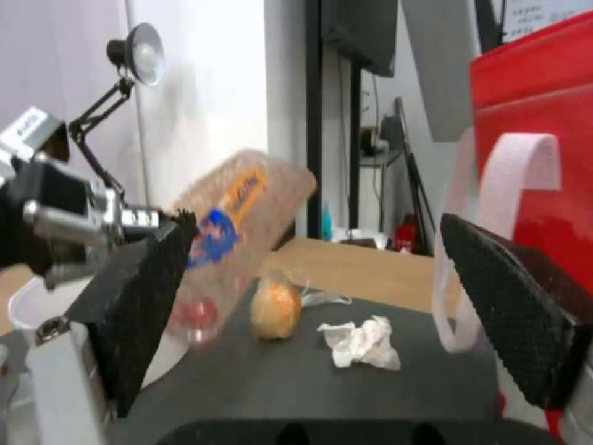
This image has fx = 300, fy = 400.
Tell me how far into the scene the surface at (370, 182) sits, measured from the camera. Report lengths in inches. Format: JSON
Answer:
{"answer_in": 72.1}
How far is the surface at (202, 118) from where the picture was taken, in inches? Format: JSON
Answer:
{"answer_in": 37.2}
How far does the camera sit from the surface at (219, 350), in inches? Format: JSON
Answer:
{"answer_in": 17.5}
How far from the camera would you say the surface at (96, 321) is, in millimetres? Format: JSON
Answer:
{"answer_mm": 71}
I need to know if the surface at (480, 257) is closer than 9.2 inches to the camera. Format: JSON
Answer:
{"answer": true}
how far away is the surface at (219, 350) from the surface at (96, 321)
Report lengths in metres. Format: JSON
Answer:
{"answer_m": 0.401}
